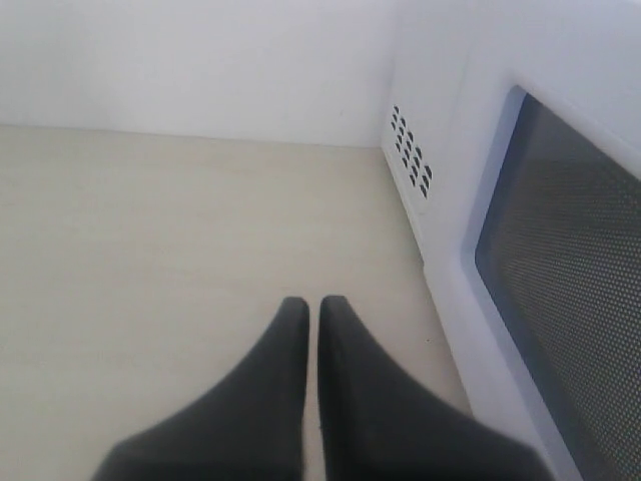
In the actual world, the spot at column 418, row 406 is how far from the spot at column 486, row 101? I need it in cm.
29.8 centimeters
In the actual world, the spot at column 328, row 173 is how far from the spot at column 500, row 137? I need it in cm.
29.4 centimeters
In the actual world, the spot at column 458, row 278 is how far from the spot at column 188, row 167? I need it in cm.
34.8 centimeters
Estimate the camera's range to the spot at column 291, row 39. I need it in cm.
56.8 centimeters
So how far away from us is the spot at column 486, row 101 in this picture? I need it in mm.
331 millimeters
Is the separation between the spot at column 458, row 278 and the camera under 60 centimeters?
yes
